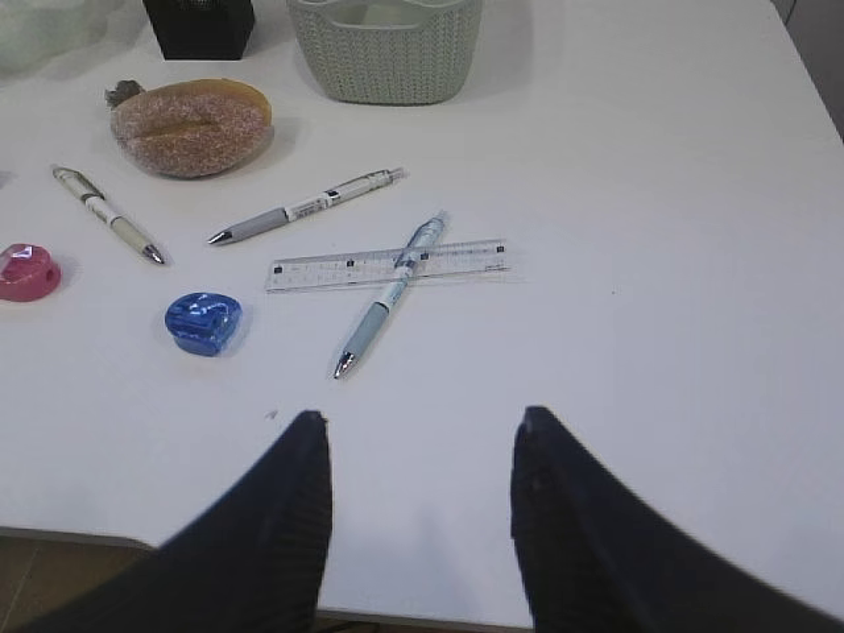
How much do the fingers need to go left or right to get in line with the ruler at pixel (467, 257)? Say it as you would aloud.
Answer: four centimetres right
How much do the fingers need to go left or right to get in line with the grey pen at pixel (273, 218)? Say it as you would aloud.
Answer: ten centimetres left
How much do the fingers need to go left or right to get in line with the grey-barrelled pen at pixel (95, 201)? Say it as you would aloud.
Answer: twenty-two centimetres left
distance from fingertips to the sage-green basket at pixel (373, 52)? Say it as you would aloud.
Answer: forty-three centimetres
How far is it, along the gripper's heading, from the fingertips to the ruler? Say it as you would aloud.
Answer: thirty centimetres
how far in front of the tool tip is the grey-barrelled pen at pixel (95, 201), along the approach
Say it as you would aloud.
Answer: thirty-six centimetres
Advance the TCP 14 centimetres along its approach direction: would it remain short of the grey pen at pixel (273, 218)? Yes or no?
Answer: yes
